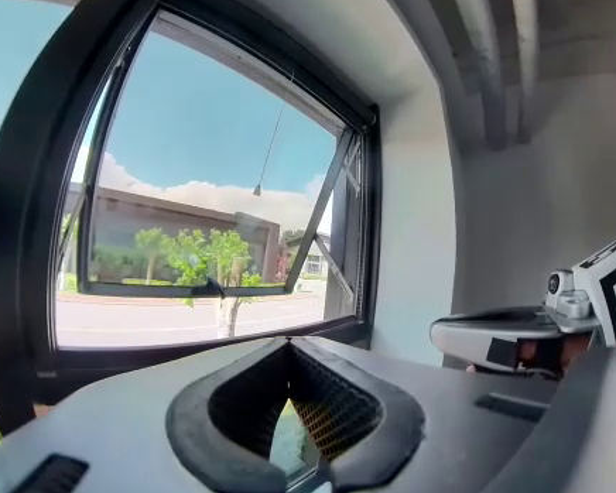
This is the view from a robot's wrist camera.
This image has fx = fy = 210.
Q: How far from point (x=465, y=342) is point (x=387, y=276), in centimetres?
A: 60.3 centimeters
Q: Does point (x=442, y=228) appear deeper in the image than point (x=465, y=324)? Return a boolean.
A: true
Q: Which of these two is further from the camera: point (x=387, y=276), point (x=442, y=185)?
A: point (x=387, y=276)
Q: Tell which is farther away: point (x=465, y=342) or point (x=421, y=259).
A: point (x=421, y=259)
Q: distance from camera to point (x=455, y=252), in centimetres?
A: 57.8 centimeters
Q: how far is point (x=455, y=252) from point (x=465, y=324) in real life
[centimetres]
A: 53.4 centimeters
